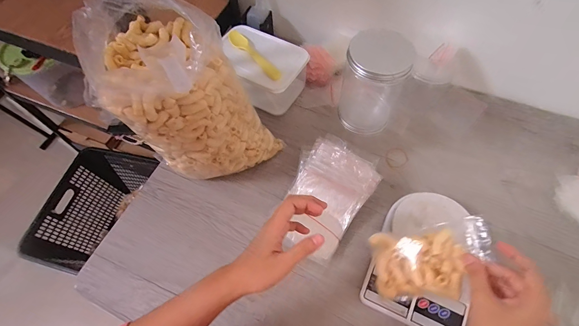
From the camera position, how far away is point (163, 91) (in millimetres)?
374

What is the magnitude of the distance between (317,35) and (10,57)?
97.4 centimetres

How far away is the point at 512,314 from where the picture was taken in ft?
0.936

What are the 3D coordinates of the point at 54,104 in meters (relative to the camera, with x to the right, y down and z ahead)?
(-0.936, -0.233, 1.196)

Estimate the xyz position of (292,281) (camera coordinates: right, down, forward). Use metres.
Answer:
(0.006, 0.196, 0.499)

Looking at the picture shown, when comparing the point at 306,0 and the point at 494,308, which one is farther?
the point at 306,0

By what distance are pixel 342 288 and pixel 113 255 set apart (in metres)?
0.410

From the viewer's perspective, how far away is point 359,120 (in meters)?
0.548

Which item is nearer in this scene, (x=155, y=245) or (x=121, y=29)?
(x=121, y=29)

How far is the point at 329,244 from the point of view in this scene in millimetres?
516

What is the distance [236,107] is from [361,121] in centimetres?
22.7

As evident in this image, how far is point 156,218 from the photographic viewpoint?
57.9cm

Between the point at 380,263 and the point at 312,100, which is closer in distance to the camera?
the point at 380,263

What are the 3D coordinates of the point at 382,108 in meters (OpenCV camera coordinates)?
(0.165, -0.098, 0.537)

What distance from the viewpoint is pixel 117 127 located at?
103.4 centimetres

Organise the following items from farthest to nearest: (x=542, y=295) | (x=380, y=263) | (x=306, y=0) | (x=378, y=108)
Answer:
(x=306, y=0), (x=378, y=108), (x=380, y=263), (x=542, y=295)

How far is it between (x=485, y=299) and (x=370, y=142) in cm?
37.3

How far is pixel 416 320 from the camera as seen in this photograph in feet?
1.493

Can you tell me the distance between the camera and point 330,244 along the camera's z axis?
1.693 ft

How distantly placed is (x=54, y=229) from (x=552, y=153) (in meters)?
1.549

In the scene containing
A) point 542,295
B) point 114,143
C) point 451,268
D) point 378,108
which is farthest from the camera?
point 114,143

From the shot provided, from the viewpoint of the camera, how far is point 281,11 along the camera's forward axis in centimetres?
75.7

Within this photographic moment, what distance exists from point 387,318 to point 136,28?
58.0 centimetres
